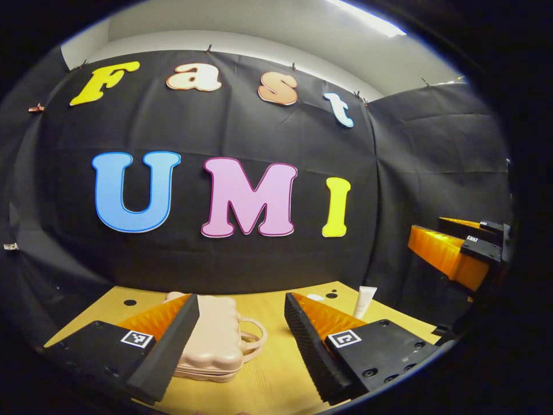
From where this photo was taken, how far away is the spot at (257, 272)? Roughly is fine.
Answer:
29 inches.
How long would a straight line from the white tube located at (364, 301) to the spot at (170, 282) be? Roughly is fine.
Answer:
About 28 inches apart.
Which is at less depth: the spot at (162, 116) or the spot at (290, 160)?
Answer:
The spot at (162, 116) is nearer.
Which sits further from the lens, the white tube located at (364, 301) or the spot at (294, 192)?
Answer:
The spot at (294, 192), by depth.
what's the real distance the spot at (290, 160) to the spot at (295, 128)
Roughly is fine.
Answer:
approx 8 inches
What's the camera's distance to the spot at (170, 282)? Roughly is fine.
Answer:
Estimated at 23 inches.
